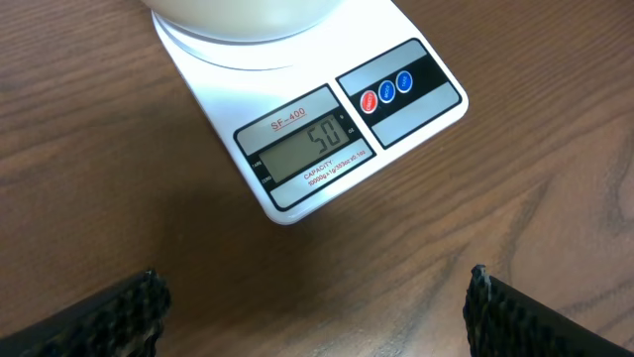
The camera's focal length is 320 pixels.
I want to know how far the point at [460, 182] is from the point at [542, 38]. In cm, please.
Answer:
14.9 cm.
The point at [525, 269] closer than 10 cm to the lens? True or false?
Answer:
False.
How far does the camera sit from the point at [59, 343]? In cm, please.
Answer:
6.0 cm.
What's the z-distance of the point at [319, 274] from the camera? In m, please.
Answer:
0.182 m.
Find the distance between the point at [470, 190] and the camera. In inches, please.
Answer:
8.0 in.
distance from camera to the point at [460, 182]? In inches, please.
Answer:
8.1 in.
